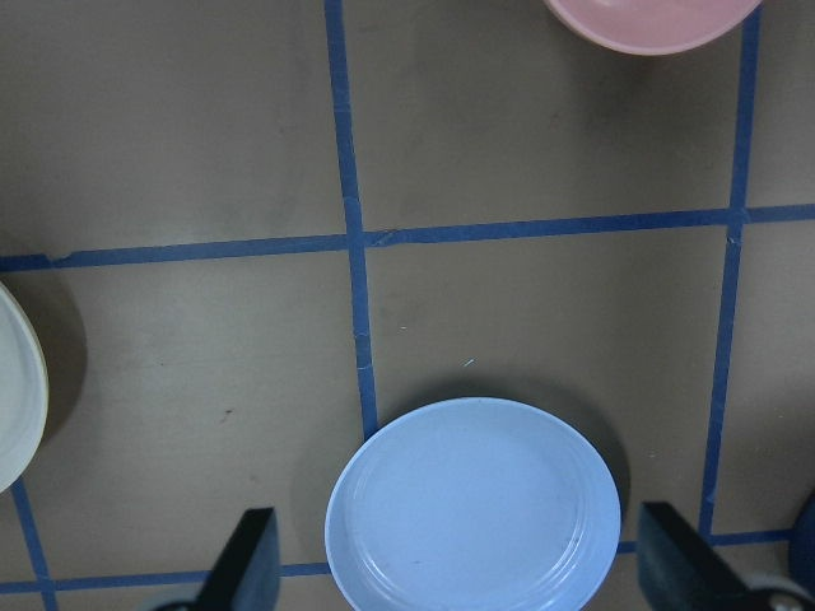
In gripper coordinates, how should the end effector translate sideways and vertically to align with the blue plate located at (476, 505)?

right by 3.4 cm, down by 11.1 cm

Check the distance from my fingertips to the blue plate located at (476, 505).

27.2 cm

